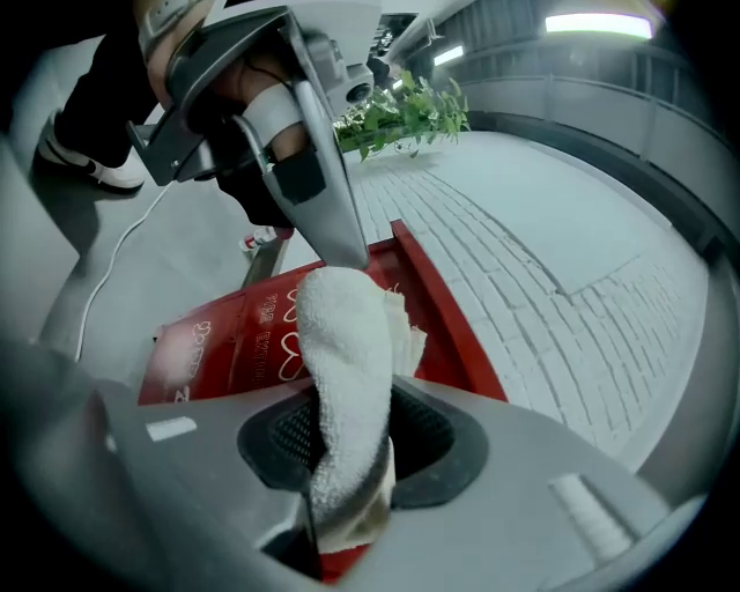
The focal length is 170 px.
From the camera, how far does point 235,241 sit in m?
0.627

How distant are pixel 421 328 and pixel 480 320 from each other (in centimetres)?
30.0

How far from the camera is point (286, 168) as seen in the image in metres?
0.060

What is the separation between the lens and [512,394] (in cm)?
24.5

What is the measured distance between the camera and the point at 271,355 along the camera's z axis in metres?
0.154

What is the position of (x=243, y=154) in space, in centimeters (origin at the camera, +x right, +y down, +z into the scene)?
(-7.5, -8.2, 7.5)

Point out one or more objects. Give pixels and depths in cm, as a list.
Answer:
- cloth [348,371]: 7.6 cm
- box [221,341]: 18.1 cm

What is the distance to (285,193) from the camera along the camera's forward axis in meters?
0.068

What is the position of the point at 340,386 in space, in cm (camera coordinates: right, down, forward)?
(-1.3, 4.3, 7.2)

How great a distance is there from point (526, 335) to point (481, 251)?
281 millimetres

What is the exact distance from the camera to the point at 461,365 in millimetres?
106

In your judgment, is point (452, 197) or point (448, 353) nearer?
point (448, 353)

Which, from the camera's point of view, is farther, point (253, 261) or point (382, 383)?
point (253, 261)

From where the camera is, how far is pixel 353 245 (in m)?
0.095

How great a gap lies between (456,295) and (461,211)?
42.7cm

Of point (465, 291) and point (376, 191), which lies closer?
point (465, 291)

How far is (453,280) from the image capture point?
1.442 feet

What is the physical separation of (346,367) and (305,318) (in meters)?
0.032
